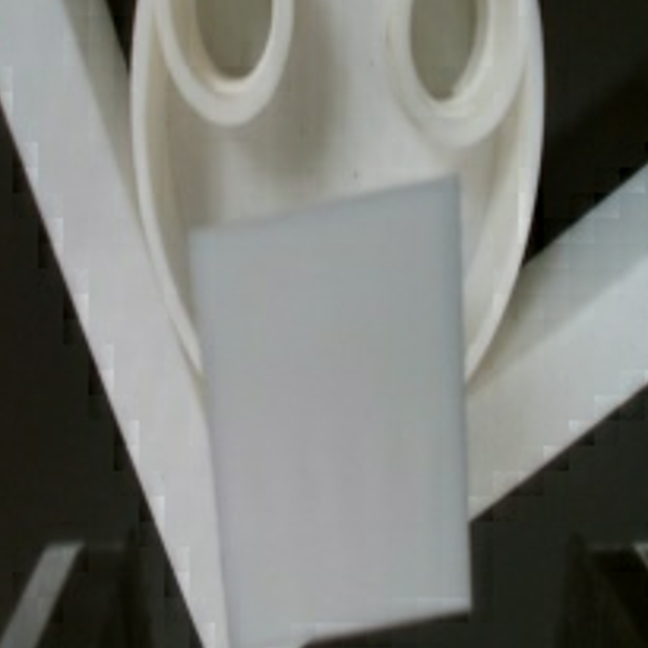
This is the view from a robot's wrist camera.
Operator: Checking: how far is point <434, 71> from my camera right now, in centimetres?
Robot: 14.2 centimetres
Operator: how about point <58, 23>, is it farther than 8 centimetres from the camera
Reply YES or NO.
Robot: YES
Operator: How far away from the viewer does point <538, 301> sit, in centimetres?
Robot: 14.8 centimetres
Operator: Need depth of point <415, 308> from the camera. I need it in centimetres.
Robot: 6.7 centimetres
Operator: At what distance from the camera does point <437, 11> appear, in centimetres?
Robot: 14.0 centimetres
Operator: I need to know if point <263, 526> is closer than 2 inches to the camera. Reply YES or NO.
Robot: NO
